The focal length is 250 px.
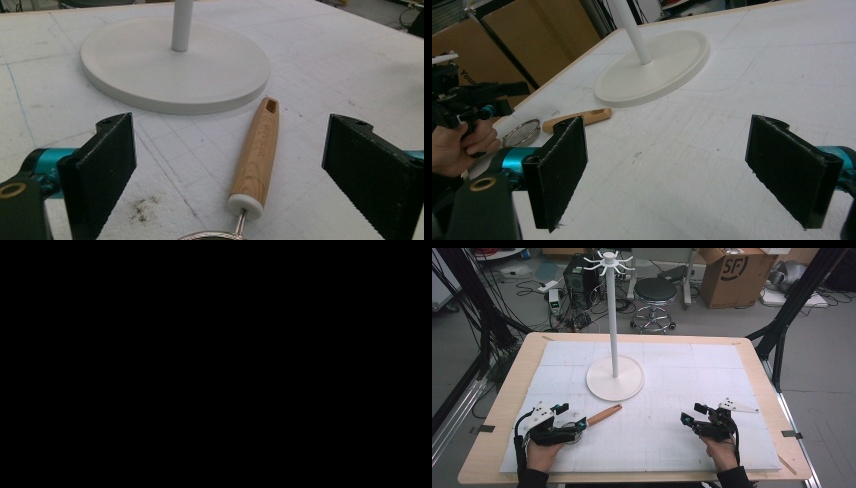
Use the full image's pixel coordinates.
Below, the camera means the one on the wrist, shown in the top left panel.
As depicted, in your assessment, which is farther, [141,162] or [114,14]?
[114,14]

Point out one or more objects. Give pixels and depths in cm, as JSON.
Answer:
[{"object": "white stand", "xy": [174, 64], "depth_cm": 25.8}, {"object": "strainer", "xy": [249, 174], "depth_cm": 15.2}]

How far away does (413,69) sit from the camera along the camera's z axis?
377mm

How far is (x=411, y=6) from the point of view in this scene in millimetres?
3712

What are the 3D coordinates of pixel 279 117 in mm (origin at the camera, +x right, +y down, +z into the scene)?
(63, -2, 235)

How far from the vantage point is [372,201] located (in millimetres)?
74

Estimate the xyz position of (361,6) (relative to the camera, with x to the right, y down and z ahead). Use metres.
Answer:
(2.036, -1.555, 3.405)

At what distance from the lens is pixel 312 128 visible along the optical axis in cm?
22.8

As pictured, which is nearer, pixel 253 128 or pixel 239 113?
pixel 253 128

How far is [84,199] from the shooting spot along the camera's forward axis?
0.06 m

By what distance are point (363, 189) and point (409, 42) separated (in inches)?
21.69

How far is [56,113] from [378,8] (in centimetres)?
437.9

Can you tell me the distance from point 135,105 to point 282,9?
0.44 metres

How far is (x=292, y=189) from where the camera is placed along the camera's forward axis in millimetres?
174

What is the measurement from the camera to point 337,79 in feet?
1.02

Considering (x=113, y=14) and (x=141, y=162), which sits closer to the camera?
(x=141, y=162)

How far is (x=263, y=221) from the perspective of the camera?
15.3 centimetres

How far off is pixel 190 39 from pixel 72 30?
0.15 meters
